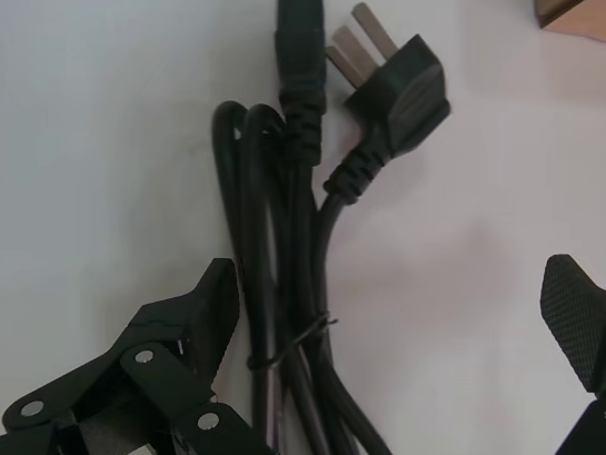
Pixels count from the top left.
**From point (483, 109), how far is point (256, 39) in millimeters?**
about 93 mm

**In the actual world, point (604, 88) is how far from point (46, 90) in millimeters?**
about 223 mm

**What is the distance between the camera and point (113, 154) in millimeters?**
about 155 mm

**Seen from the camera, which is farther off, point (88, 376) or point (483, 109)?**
point (483, 109)

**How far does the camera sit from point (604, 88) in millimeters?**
about 210 mm

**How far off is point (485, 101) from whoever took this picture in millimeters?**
about 193 mm

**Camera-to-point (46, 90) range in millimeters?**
about 152 mm

